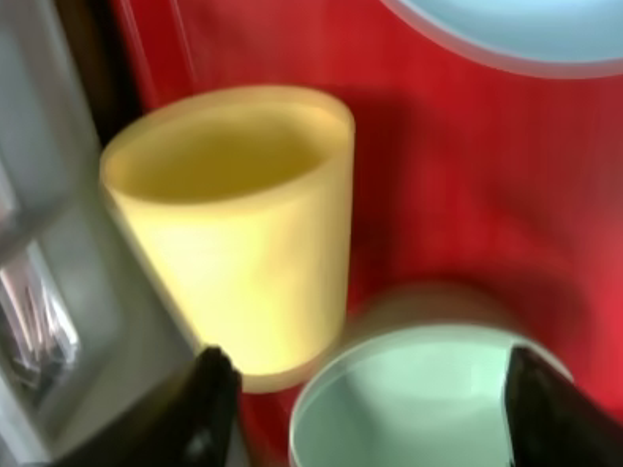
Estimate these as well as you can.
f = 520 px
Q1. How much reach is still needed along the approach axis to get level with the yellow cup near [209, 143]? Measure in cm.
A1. 8.9 centimeters

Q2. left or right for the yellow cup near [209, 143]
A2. left

